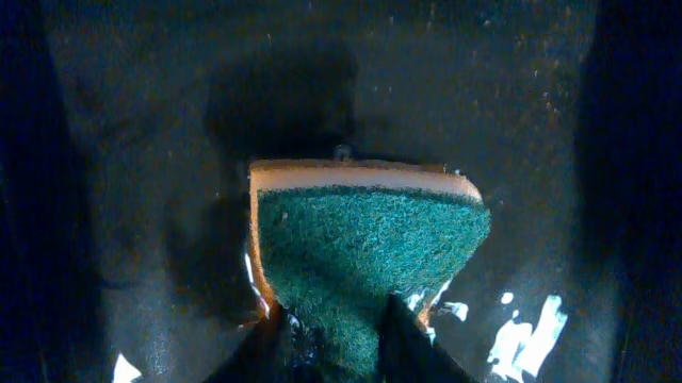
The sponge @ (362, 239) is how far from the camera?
About 3.1 in from the camera.
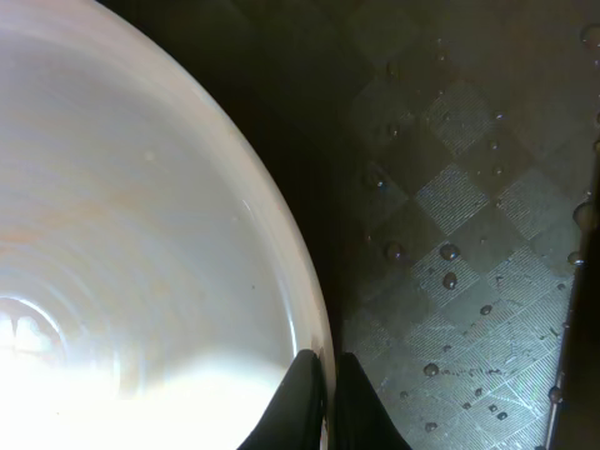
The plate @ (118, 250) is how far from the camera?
About 4.2 in from the camera.
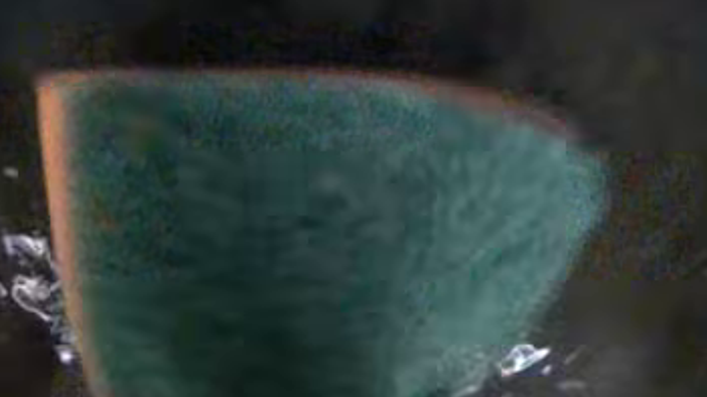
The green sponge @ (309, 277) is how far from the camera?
About 3.4 in from the camera.
